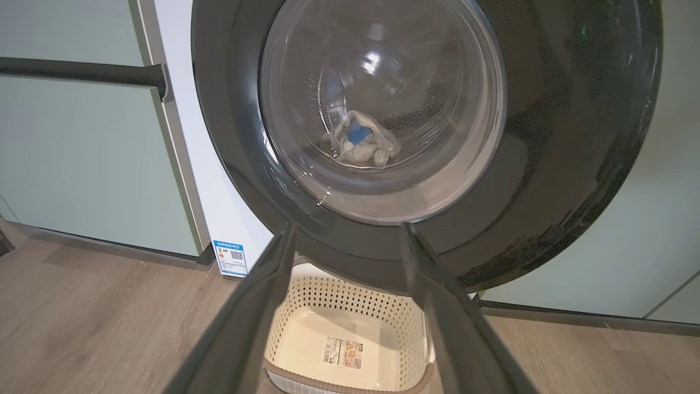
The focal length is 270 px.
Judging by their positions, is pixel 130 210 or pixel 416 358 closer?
pixel 416 358

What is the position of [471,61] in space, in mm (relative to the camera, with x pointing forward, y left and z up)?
(321, -151, 159)

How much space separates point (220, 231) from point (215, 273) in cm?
21.4

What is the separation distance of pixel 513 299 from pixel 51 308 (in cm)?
107.9

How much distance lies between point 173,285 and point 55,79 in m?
0.501

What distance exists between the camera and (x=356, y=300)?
60.6cm

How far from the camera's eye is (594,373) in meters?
0.556

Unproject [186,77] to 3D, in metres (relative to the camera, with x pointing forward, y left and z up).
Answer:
(0.379, 0.232, 0.165)

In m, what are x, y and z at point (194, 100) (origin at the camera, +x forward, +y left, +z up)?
(0.397, 0.229, 0.137)

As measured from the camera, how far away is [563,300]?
57.3cm

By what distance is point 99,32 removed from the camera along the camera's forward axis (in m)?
0.353

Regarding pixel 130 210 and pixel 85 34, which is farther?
pixel 130 210

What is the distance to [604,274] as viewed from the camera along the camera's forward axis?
0.515 metres

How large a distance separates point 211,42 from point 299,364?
57.5 centimetres

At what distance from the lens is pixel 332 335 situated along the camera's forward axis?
1.914ft

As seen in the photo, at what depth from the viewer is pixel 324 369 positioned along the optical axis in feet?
1.725

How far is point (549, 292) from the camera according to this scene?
563mm

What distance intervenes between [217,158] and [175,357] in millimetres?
429

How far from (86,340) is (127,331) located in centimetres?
8.5

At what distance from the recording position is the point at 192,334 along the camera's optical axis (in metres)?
0.577

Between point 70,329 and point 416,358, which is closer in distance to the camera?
point 416,358
